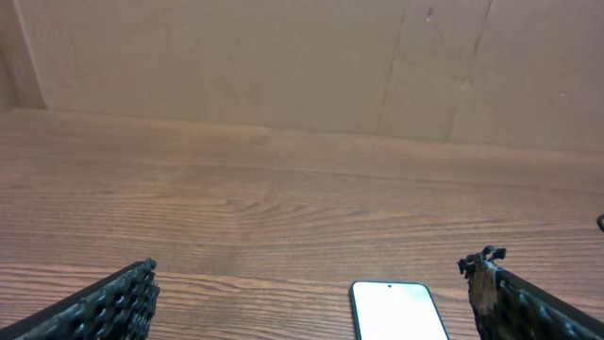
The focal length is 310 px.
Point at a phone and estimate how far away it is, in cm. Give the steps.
Pixel: (394, 310)
Edges: (353, 310), (436, 310)
Span in the image = 436 - 353 = 83 px
Actual span ~ 7.6 cm
Depth = focal length * actual span / span in the image = 310 * 7.6 / 83 = 28.4 cm
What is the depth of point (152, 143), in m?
0.521
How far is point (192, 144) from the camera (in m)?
0.526
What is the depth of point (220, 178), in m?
0.445
